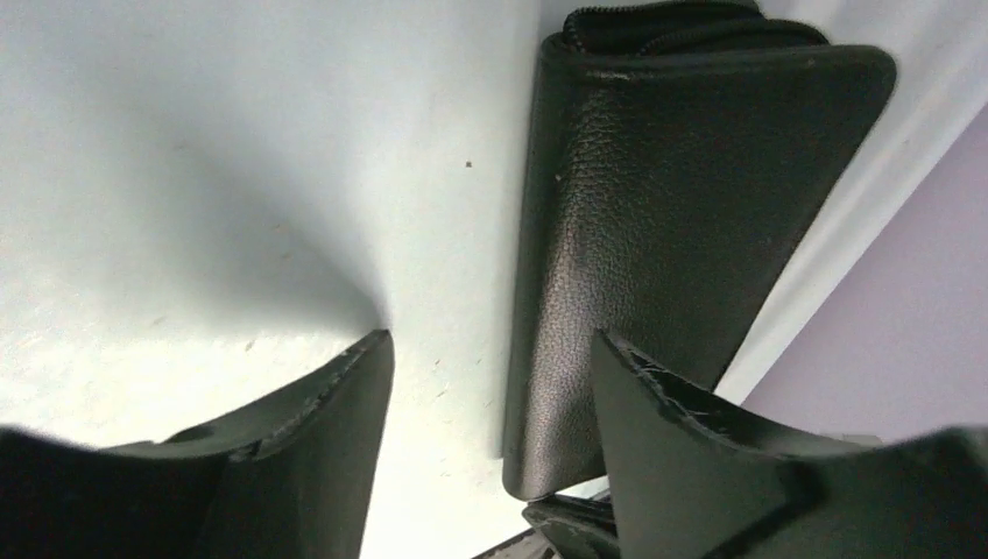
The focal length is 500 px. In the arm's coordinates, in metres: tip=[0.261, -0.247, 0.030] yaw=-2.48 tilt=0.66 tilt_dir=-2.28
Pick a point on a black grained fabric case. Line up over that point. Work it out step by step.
Black grained fabric case: at (705, 111)
Spot straight below the gripper: (449, 300)
Error right in the picture ≈ 0.063 m
Error up in the picture ≈ 0.058 m
Picture right, in the arm's axes = (cos(yaw), sin(yaw)) = (cos(-2.48), sin(-2.48)) = (-0.789, -0.614)
Picture up, in the arm's axes = (-sin(yaw), cos(yaw)) = (0.614, -0.789)
Move = error right × picture right + error up × picture up = 0.063 × (-0.789, -0.614) + 0.058 × (0.614, -0.789) = (-0.014, -0.084) m
New position = tip + move = (0.261, -0.247) + (-0.014, -0.084) = (0.247, -0.331) m
Length of the move = √((-0.014)² + (-0.084)²) = 0.085 m
Lined up before moving (within 0.02 m)? 0.085 ≥ 0.02, so no
